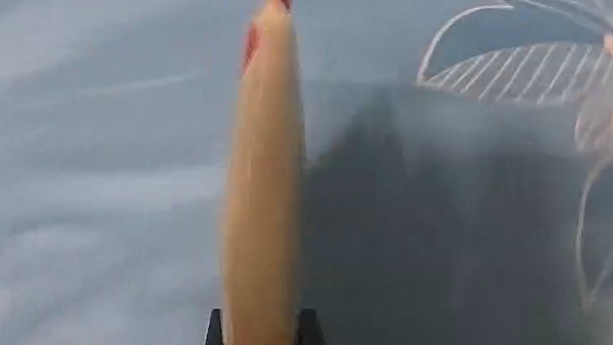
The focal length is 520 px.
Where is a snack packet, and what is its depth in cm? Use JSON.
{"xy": [263, 190], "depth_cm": 9.9}
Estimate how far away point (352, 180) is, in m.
0.185
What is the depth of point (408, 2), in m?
0.233
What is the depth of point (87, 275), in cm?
18.4
